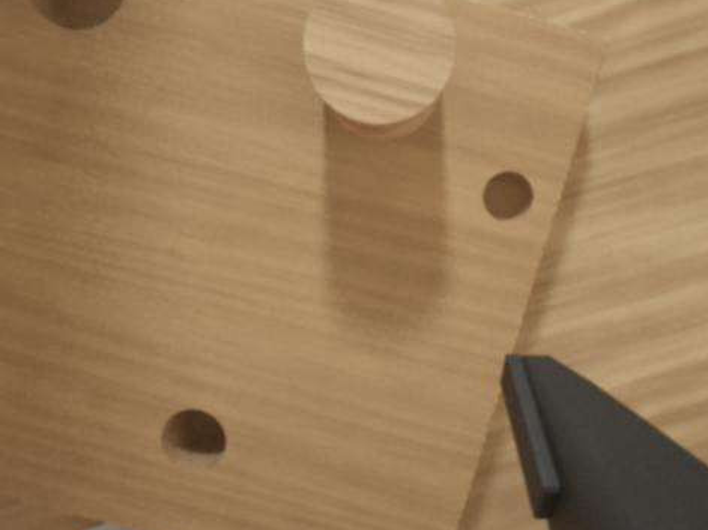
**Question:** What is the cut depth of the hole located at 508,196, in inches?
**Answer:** About 0.3 in

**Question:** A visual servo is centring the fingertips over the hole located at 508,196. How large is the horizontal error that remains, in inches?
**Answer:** About 2.7 in

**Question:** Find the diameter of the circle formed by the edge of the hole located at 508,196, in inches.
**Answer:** About 0.6 in

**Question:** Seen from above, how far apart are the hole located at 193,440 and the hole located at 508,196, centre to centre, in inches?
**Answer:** About 4.5 in

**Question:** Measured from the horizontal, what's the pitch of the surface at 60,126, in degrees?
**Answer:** About 0°

